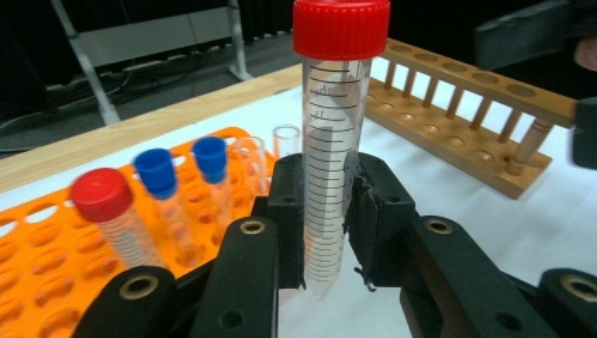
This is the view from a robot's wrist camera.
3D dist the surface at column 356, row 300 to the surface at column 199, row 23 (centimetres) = 170
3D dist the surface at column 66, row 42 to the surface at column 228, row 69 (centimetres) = 87
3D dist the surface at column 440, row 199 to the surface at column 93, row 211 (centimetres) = 26
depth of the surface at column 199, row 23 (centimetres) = 157
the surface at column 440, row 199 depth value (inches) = 11
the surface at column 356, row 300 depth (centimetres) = 21
